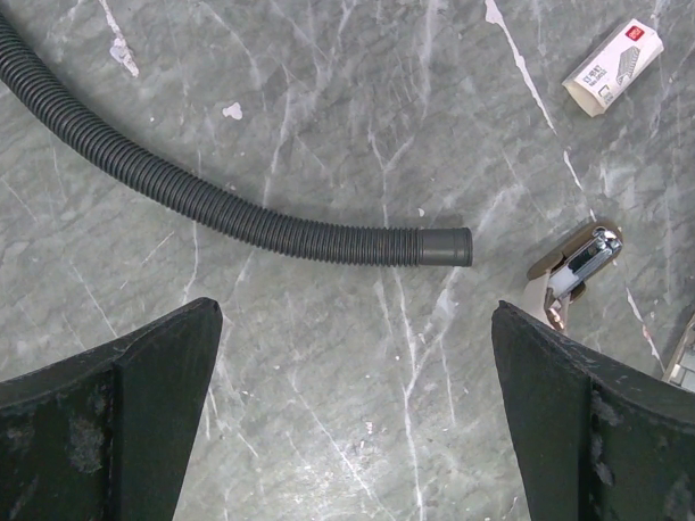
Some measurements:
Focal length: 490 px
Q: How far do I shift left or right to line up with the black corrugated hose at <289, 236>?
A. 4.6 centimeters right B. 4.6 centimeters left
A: B
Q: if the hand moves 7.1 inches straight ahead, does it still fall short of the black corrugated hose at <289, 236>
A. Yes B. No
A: B
